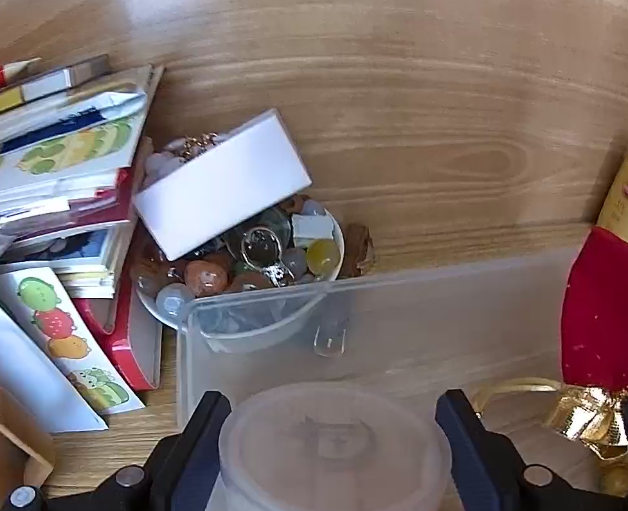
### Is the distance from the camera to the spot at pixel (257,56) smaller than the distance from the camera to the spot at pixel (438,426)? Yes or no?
no

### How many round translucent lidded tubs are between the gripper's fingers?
Just one

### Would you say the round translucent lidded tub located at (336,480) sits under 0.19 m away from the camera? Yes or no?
yes

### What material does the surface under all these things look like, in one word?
Wood

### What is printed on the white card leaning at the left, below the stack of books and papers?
Colourful cartoon fruit or vegetables

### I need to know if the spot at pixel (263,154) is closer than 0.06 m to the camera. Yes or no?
no

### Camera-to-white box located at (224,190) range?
0.157 m

